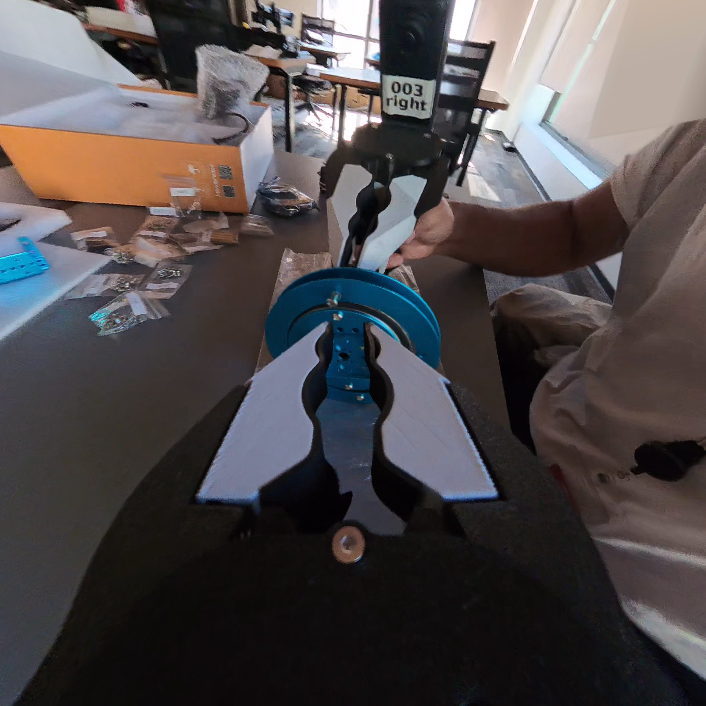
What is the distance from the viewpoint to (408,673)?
39 mm

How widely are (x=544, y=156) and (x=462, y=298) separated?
418.2 cm

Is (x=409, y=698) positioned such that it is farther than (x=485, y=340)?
No

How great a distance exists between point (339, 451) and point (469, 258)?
30.5 centimetres

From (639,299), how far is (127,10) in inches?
185.56

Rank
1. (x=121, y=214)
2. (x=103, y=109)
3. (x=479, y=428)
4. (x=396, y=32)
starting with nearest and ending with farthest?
(x=479, y=428), (x=396, y=32), (x=121, y=214), (x=103, y=109)

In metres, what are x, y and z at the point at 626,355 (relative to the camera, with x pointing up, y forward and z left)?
(-0.002, 0.272, -0.251)

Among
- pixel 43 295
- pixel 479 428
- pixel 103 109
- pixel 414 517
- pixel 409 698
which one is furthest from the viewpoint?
pixel 103 109

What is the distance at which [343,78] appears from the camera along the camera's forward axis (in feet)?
6.18

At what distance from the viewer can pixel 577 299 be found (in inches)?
20.02

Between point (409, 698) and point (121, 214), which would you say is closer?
point (409, 698)

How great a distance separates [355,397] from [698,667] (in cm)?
27.9

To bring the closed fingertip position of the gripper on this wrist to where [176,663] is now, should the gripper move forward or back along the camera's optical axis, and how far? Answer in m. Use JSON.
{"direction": "back", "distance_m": 0.113}

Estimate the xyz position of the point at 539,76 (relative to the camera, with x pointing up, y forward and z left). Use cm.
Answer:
(369.1, 395.7, -248.8)

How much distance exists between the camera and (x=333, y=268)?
0.17 m

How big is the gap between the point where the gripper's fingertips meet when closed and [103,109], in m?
0.70

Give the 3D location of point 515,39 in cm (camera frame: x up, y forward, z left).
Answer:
(431.4, 407.6, -223.4)

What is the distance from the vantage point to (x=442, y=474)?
6.8cm

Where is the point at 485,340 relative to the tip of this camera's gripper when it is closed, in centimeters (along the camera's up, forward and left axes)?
(0.0, 17.4, -14.6)

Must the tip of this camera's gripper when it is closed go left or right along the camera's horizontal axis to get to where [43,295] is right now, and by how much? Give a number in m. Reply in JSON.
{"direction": "left", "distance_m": 0.297}

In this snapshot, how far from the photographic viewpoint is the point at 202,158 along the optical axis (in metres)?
0.39

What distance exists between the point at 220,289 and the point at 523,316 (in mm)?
473

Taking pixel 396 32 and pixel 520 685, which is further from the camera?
pixel 396 32

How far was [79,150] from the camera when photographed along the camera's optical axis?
373mm

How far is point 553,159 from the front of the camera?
3.13 metres

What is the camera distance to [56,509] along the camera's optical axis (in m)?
0.18

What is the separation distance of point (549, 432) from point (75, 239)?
1.968ft
